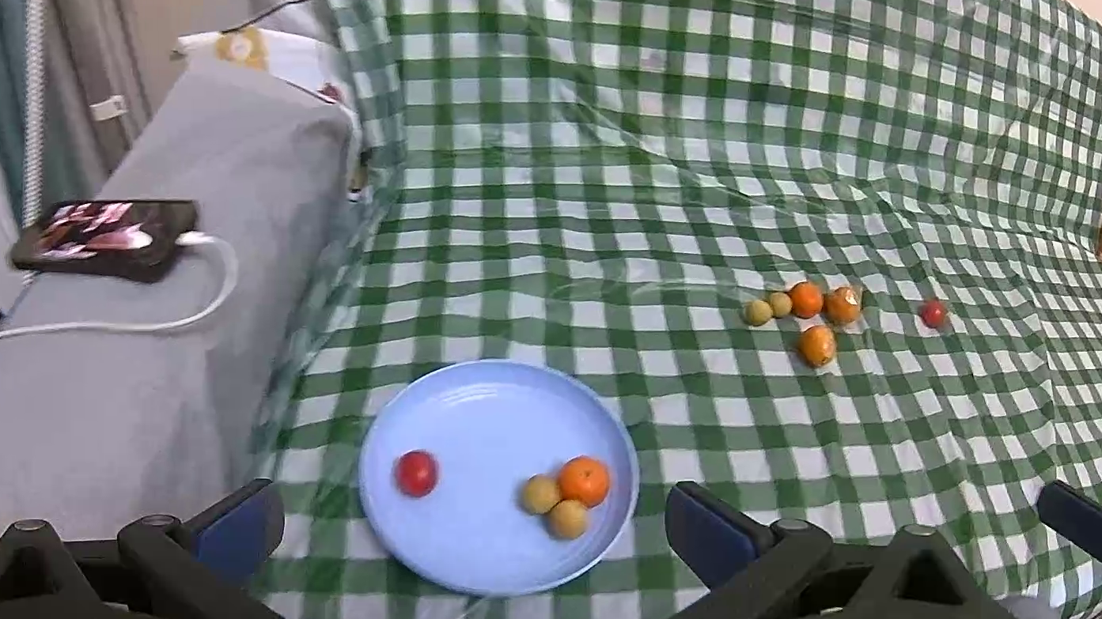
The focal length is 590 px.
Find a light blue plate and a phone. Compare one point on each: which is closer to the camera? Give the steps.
Light blue plate: pixel (487, 417), depth ≈ 45.8 cm
Phone: pixel (107, 239), depth ≈ 35.1 cm
Compare the depths: 35.1 < 45.8
Answer: phone
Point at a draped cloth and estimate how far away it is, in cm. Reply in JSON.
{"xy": [653, 54], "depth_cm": 64.9}
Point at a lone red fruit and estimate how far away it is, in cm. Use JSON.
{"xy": [932, 312], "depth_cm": 52.9}
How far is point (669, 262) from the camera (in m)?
0.600
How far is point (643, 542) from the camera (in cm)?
38.9
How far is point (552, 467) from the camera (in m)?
0.428
